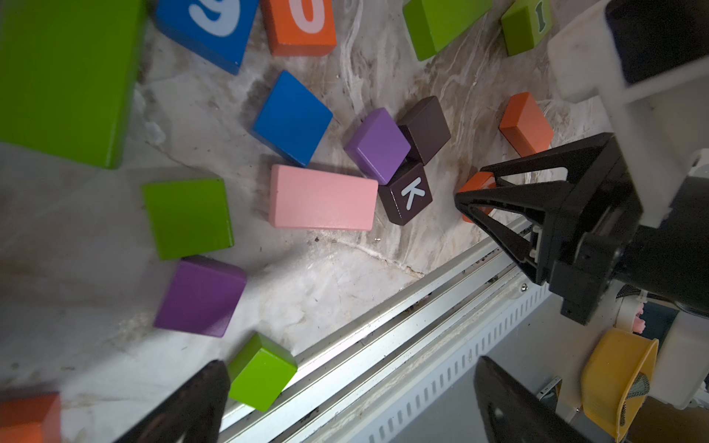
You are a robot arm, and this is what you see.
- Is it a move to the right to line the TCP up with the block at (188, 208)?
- Nope.
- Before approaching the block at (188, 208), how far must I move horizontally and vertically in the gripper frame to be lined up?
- You'd move 2.7 in to the left and 1.9 in up.
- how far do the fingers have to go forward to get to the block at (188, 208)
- Something like 1.4 in.
